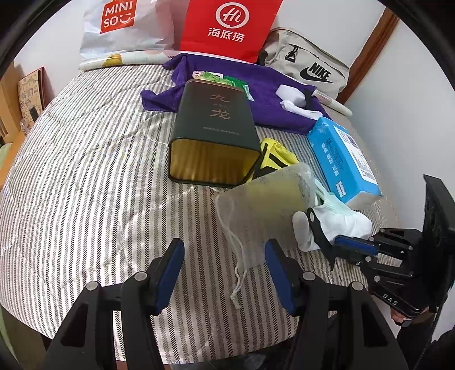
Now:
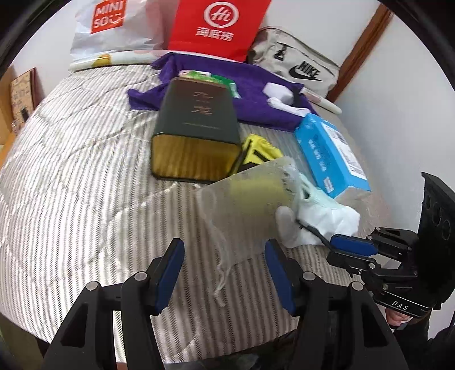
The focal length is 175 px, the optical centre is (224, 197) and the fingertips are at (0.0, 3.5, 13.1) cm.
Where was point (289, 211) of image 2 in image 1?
[305, 217]
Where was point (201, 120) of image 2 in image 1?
[220, 125]
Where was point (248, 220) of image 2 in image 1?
[265, 225]
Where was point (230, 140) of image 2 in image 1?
[250, 146]
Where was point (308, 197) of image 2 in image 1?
[322, 203]
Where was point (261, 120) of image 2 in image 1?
[275, 124]
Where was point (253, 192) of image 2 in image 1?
[270, 197]
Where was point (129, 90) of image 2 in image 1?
[143, 91]
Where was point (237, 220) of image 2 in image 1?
[253, 225]
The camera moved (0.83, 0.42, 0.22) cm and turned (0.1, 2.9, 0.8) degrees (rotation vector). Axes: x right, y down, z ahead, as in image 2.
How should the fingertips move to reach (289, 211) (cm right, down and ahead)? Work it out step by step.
Same point in image 1: (305, 217)
Lens distortion: small
Corrected for the turn = (305, 217) rotated by (-0.1, -2.9, -0.8) degrees = (295, 216)
Parallax in x = 295 - 289 = 6 px, too small to triangulate
Depth ≈ 16.3 cm
Right of the camera ≈ 6.4 cm
Down from the camera ≈ 1.4 cm
From the fingertips = (right, down, depth) - fingertips = (6.4, 1.4, 16.3) - (0.0, 3.5, 13.1) = (6.4, -2.1, 3.2) cm
Between the fingers? no
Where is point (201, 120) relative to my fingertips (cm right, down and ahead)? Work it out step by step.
Same point in image 1: (220, 125)
Lens distortion: small
Corrected for the turn = (220, 125) rotated by (-0.1, -2.9, -0.8) degrees = (210, 125)
Parallax in x = 210 - 201 = 9 px, too small to triangulate
Depth ≈ 13.9 cm
Right of the camera ≈ -2.0 cm
Down from the camera ≈ -6.6 cm
From the fingertips = (right, down, depth) - fingertips = (-2.0, -6.6, 13.9) - (0.0, 3.5, 13.1) = (-2.0, -10.1, 0.8) cm
Between the fingers? no
